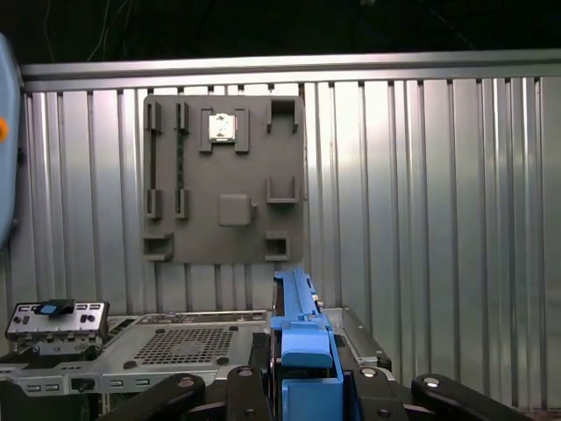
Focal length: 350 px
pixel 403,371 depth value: 46.8 centimeters.
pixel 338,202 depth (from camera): 46.3 centimeters.
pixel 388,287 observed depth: 46.6 centimeters.
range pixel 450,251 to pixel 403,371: 17.5 centimeters.
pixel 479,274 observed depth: 46.8 centimeters.
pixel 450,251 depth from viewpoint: 46.7 centimeters.
